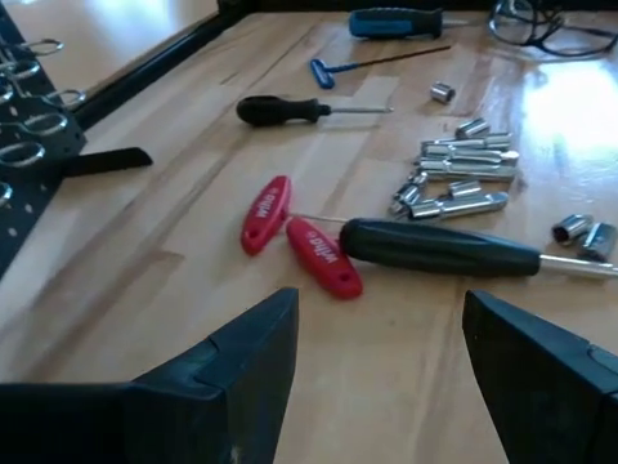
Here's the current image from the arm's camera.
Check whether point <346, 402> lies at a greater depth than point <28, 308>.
No.
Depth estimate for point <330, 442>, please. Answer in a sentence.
The z-distance from the camera to point <330, 442> is 195 mm.
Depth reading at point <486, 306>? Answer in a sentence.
From where the picture was taken, point <486, 306> is about 89 mm away.
